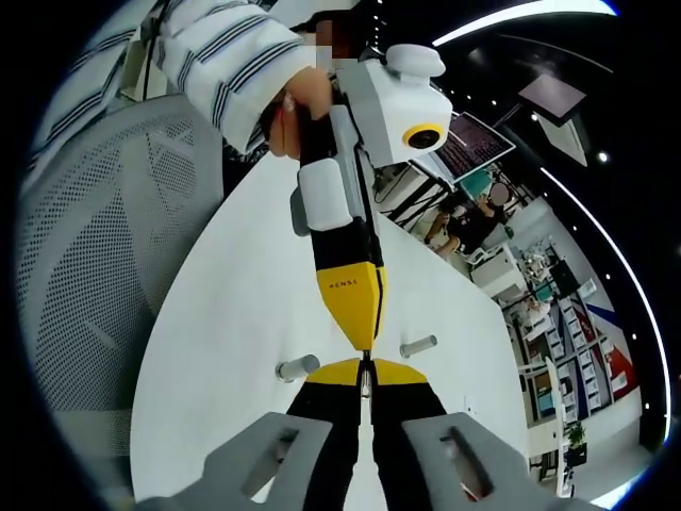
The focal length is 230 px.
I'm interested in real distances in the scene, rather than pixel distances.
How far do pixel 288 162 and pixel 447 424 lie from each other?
52.1 cm

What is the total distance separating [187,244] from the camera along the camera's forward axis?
24.9 cm

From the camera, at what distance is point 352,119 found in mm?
110

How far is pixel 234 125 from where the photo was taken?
0.381 feet

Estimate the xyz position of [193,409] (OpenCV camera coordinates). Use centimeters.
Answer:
(-15.4, 14.1, 13.5)

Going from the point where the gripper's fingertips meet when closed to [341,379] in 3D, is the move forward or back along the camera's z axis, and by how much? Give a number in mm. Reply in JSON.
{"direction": "back", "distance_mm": 36}

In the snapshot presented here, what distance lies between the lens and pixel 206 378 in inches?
6.48

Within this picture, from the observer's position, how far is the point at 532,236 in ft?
14.17

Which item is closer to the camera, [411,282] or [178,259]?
[178,259]

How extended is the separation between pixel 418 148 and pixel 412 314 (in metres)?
0.36

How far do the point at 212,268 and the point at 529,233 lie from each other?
618.1 cm

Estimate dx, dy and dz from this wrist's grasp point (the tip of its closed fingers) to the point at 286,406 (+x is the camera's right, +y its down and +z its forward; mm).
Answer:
(-79, 97, 75)

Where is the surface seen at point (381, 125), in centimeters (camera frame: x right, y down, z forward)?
(1.5, -7.8, 11.3)

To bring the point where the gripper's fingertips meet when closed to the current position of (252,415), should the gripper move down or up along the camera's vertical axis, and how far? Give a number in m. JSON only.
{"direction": "down", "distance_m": 0.096}

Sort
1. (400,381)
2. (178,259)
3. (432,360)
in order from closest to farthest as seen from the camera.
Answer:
1. (400,381)
2. (178,259)
3. (432,360)

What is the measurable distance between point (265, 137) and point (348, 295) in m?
0.13

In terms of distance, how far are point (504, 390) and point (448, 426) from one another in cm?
80.1

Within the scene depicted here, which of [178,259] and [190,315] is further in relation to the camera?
[178,259]

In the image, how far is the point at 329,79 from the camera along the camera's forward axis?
10.9cm

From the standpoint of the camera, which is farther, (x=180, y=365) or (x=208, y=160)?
(x=208, y=160)

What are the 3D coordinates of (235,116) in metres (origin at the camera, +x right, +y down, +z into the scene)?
(-0.079, -0.095, 0.110)

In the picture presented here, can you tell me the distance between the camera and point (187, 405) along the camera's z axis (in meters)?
0.13

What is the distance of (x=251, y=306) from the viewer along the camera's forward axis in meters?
0.24

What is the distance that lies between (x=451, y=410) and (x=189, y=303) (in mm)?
478

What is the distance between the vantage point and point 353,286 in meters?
0.11

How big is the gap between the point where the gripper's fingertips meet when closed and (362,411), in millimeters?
185

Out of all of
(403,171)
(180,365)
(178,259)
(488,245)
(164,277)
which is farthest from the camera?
(488,245)
